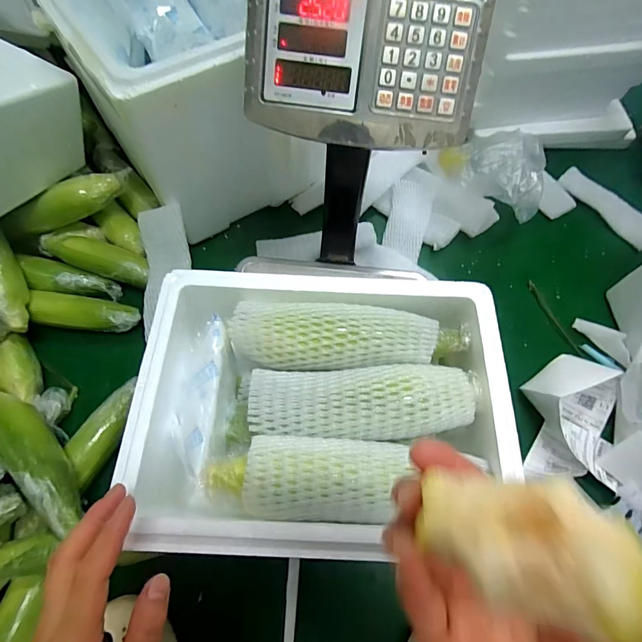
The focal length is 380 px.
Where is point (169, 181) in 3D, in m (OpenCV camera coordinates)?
(-0.226, -0.208, 0.564)

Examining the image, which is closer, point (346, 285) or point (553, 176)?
point (346, 285)

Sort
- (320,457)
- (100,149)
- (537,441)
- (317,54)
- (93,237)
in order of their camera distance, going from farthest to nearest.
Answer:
(100,149) > (93,237) > (537,441) > (317,54) > (320,457)

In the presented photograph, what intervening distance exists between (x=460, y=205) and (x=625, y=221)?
0.348m

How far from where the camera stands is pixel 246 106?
1.321 feet

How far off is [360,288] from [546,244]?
527 millimetres

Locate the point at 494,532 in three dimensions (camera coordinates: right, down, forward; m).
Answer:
(0.053, 0.065, 0.116)

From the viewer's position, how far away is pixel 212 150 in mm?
573

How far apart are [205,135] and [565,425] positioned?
0.696m

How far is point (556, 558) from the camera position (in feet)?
0.355

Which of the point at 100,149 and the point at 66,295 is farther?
the point at 100,149

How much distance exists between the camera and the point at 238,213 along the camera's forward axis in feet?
2.291

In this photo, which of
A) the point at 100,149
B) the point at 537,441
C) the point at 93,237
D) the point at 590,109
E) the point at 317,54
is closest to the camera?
the point at 317,54

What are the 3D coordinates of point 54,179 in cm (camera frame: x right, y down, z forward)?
(-41.0, -21.8, 58.1)

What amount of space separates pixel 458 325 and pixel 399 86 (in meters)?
0.257

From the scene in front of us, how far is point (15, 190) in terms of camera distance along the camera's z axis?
52.8cm

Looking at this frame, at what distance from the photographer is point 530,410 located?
0.597 metres

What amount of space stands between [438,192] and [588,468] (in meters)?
0.526

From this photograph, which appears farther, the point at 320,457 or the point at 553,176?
the point at 553,176

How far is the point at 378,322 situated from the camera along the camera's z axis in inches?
14.90

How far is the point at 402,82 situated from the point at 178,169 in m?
0.336

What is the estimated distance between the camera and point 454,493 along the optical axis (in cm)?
13.1

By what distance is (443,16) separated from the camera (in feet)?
1.227
